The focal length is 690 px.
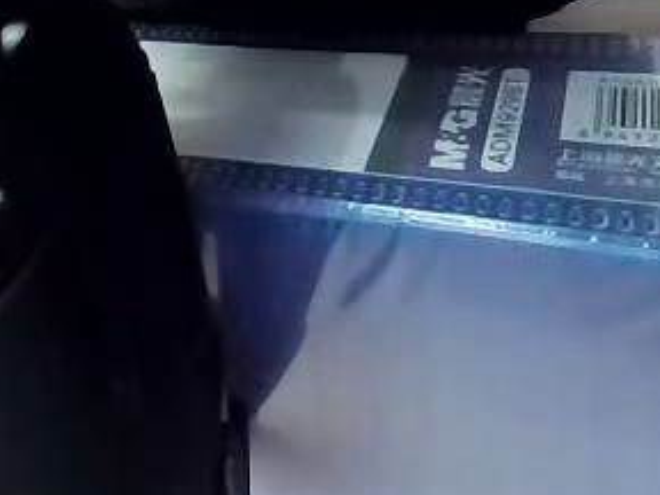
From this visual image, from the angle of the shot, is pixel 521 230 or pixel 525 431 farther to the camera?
pixel 525 431

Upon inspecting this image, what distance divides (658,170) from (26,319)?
66 mm

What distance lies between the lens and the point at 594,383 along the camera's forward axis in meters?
0.09

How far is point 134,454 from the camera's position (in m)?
0.06

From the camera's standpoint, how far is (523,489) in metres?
0.11

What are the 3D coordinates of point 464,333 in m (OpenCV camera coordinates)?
(0.015, 0.010, 0.084)

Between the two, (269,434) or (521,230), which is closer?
(521,230)

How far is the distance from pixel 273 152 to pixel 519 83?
0.03 meters

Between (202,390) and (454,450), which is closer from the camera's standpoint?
(202,390)

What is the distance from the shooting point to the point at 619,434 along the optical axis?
0.302 ft

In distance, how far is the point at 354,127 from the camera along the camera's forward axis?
0.273 ft

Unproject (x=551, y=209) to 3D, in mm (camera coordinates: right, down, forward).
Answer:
(23, -4, 75)

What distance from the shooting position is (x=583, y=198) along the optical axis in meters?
0.08

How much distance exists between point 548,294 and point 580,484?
1.50 inches

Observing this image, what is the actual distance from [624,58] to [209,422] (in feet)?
0.22

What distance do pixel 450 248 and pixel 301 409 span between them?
0.04 metres

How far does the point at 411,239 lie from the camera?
7.7 cm

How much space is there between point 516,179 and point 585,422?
0.113 feet

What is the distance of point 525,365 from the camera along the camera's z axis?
3.38 inches

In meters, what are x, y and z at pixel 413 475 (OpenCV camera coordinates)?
(0.012, 0.034, 0.109)

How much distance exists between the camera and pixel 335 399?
0.324 ft
